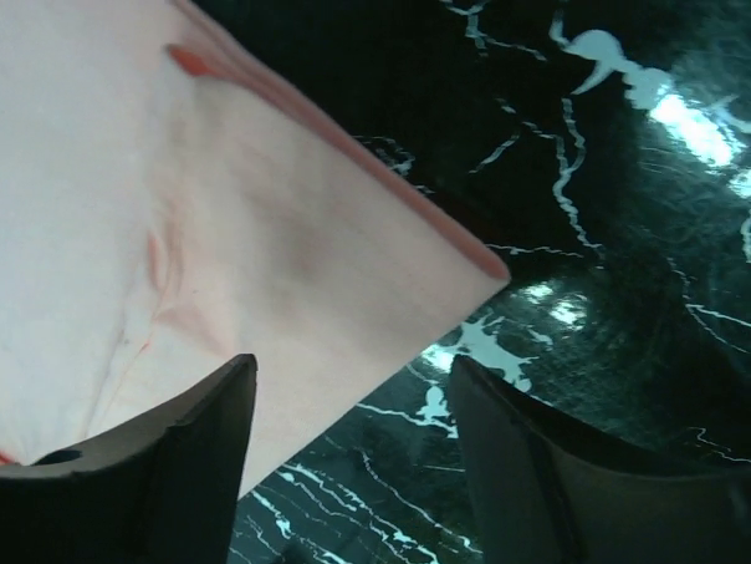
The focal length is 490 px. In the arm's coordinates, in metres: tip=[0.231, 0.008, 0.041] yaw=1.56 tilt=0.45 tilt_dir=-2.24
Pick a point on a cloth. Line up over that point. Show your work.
Cloth: at (167, 217)
Going straight down, the gripper lands at: (381, 317)
Error right in the picture ~ -0.083 m
Error up in the picture ~ 0.025 m
Picture right, in the arm's axes = (cos(yaw), sin(yaw)) = (cos(1.56), sin(1.56)) = (0.011, 1.000)
Picture up, in the arm's axes = (-sin(yaw), cos(yaw)) = (-1.000, 0.011)
Move = error right * picture right + error up * picture up = -0.083 * (0.011, 1.000) + 0.025 * (-1.000, 0.011) = (-0.026, -0.083) m
Goal = tip + move = (0.231, 0.008) + (-0.026, -0.083) = (0.205, -0.075) m
Distance to move = sqrt((-0.026)**2 + (-0.083)**2) = 0.087 m
Lined up already (within 0.02 m)? 0.087 >= 0.02, so no
